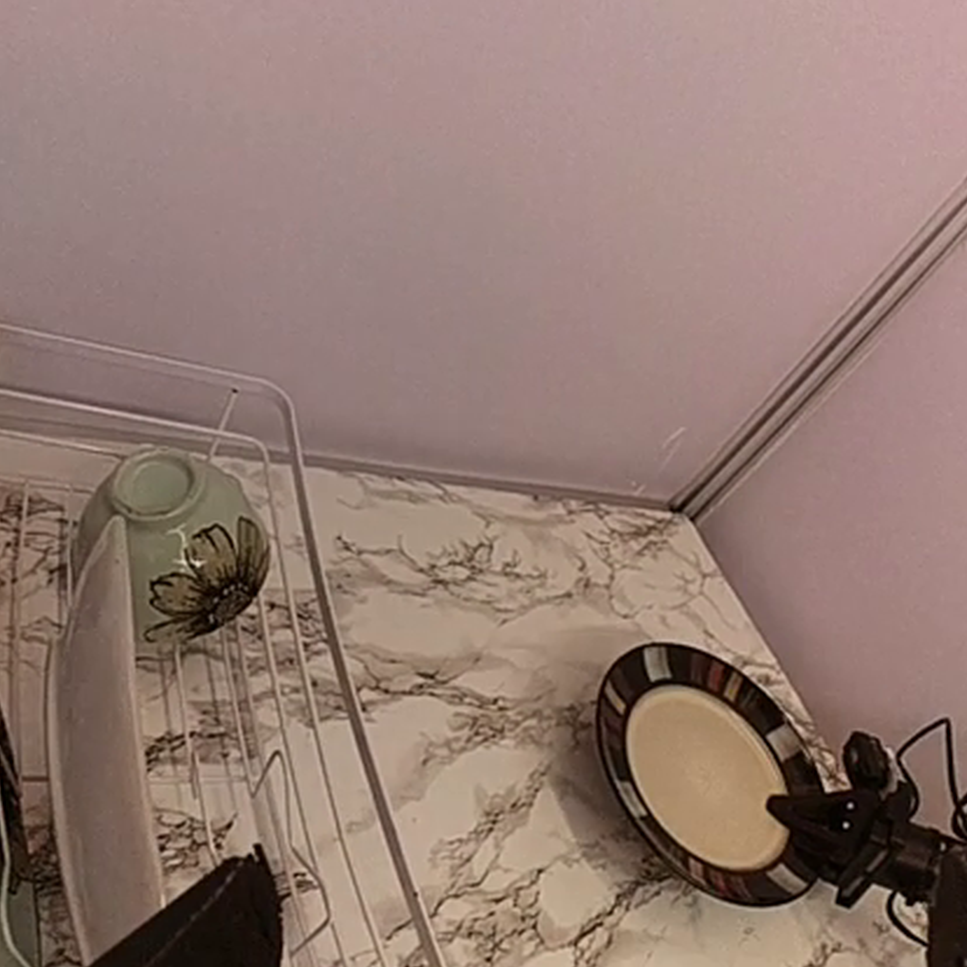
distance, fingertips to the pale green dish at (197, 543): 34.6 cm
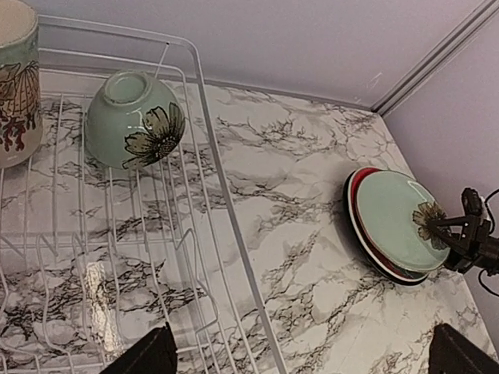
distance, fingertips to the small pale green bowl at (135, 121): 28.4 cm
